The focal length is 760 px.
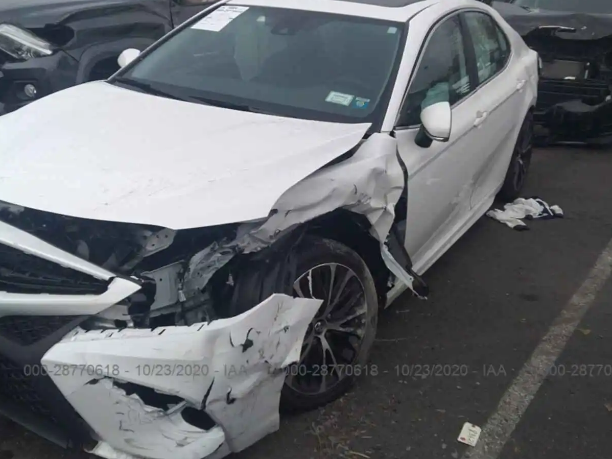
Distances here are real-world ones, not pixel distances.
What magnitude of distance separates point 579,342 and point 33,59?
14.4 feet

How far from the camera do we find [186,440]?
266 centimetres

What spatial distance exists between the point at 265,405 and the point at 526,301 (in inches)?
88.8

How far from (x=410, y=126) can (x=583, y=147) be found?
486 centimetres

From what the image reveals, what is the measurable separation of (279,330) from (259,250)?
0.98 feet

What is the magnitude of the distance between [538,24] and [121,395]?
6442 millimetres

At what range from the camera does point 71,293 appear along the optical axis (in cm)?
261

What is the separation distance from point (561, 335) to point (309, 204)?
1931 mm

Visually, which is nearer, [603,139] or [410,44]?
[410,44]

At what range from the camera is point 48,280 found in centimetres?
266

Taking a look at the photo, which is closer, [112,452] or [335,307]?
[112,452]

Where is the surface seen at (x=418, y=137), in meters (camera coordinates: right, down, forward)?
(0.55, -0.46, 3.78)

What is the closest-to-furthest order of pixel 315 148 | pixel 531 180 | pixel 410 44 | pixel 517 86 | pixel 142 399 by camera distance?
pixel 142 399, pixel 315 148, pixel 410 44, pixel 517 86, pixel 531 180

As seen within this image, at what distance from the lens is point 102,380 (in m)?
2.53

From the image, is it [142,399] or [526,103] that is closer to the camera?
[142,399]

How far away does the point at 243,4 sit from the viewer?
4566 mm

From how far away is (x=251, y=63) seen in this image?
416 cm

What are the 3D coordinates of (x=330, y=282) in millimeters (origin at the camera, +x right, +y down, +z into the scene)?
(102, 219, 3220)

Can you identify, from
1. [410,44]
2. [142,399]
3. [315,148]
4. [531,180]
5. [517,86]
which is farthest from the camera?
[531,180]

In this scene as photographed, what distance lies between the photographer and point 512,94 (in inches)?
209

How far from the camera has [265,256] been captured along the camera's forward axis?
2827mm

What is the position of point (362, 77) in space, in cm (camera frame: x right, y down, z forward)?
(29, -79, 393)

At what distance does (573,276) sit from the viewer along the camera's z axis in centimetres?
495
